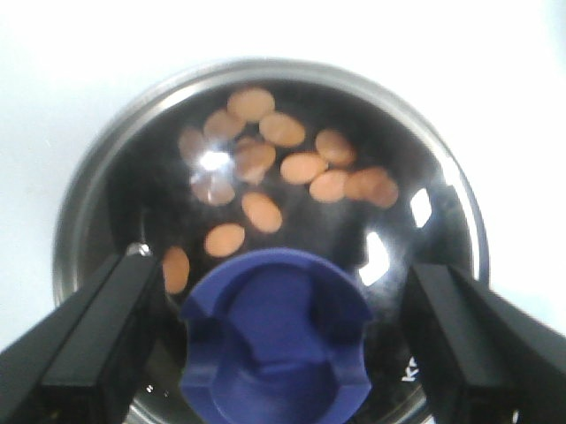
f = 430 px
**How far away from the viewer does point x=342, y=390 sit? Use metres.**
0.13 m or so.

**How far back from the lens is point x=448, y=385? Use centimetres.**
Depth: 8 cm.

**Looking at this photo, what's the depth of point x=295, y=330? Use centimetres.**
12 cm or so.

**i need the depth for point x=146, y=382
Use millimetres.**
Estimated at 202 mm.

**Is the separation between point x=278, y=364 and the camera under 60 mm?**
No.

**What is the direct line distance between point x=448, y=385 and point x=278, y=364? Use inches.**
Around 2 in, point to point.

